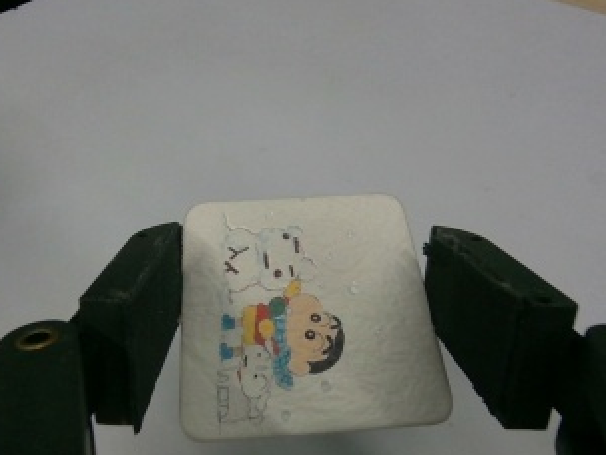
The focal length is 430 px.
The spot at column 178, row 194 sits 20 centimeters from the camera.
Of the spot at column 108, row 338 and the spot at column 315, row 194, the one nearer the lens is the spot at column 108, row 338.
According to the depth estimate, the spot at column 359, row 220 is 10 centimeters from the camera.
